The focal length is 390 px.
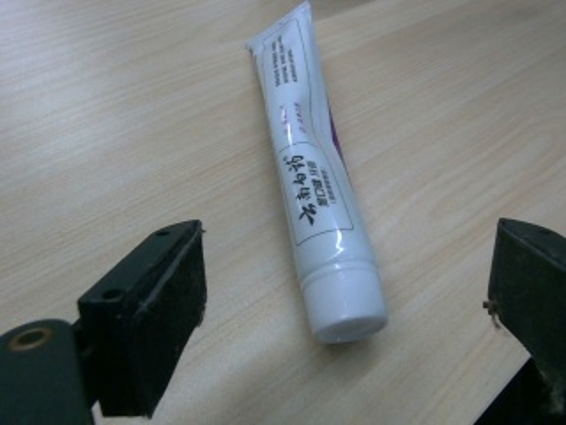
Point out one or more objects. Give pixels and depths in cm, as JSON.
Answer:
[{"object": "tube", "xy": [315, 186], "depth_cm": 14.7}]

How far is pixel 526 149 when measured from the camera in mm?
204

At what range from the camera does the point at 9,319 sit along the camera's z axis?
0.144 m

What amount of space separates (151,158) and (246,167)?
4.6 centimetres

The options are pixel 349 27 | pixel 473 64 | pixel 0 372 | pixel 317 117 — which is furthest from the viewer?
pixel 349 27

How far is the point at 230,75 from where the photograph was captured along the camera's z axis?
9.18 inches

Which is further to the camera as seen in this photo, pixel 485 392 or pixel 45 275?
pixel 45 275

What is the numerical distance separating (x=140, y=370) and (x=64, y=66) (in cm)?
22.2

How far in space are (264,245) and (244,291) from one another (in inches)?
0.88

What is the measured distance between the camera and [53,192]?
0.178m

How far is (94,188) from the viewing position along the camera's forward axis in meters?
0.180

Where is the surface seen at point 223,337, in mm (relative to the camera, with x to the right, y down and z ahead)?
(-21, 45, 142)

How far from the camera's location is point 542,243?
0.250 feet

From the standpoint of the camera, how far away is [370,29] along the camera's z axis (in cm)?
27.0

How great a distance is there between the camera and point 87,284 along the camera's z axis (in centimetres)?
15.2

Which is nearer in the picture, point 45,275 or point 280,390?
point 280,390

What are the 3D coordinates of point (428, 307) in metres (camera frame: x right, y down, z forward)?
(0.059, 0.038, 0.149)

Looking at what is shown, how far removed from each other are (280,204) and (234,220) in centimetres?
2.2
